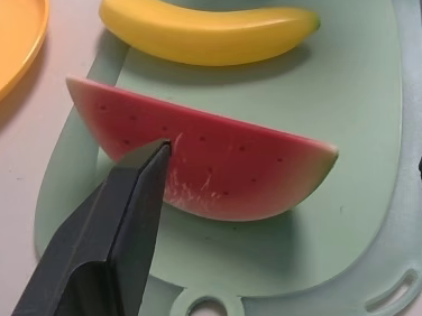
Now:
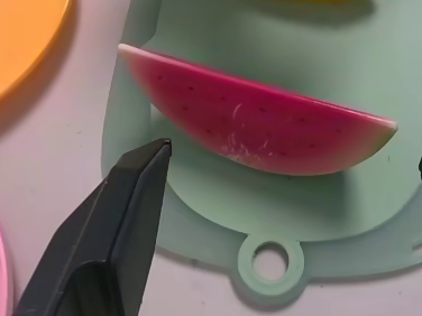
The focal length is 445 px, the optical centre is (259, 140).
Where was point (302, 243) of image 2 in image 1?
[243, 299]
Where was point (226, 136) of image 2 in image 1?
[168, 172]
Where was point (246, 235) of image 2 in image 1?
[181, 289]
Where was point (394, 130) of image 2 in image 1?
[335, 156]
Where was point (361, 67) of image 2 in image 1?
[314, 127]
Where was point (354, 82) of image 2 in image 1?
hidden
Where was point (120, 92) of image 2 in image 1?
[70, 140]
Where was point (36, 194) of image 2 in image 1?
out of view
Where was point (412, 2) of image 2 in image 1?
[363, 74]
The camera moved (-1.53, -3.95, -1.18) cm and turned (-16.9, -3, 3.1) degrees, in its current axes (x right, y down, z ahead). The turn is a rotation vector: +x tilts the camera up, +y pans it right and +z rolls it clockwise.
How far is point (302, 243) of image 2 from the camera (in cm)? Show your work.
In image 1: (243, 299)
Lens distortion: small
Without the rotation = (243, 299) rotated by (16.9, 3, -3.1) degrees = (271, 161)
Parallax in y = 161 - 243 = -82 px
Pixels from centre = 161 - 140 = 21 px
Depth = (focal length * move down - pixels from centre * move ahead) / parallax = (445 * (-3.95) - 21 * (-1.18)) / (-82) = (-1757.75 - (-24.78)) / (-82) = -1732.97 / (-82) = 21.1 cm
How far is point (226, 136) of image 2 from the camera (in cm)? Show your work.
In image 1: (168, 172)
Lens distortion: small
Without the rotation = (168, 172) rotated by (16.9, 3, -3.1) degrees = (189, 44)
Parallax in y = 44 - 136 = -92 px
Pixels from centre = 44 - 140 = -96 px
Depth = (focal length * move down - pixels from centre * move ahead) / parallax = (445 * (-3.95) - (-96) * (-1.18)) / (-92) = (-1757.75 - 113.28) / (-92) = -1871.03 / (-92) = 20.3 cm
